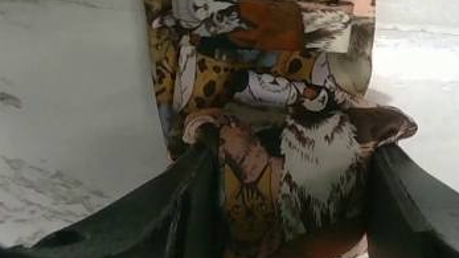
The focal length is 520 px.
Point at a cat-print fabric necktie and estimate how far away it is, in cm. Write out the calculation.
Pixel: (262, 58)
Edges: (148, 36), (373, 28)
Size in the image = sqrt((373 - 148)**2 + (36 - 28)**2) = 225 px
True size ~ 6.1 cm
Distance = focal length * true size / size in the image = 520 * 6.1 / 225 = 14.1 cm
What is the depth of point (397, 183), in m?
0.099
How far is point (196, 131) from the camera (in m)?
0.126
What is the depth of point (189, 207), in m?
0.092
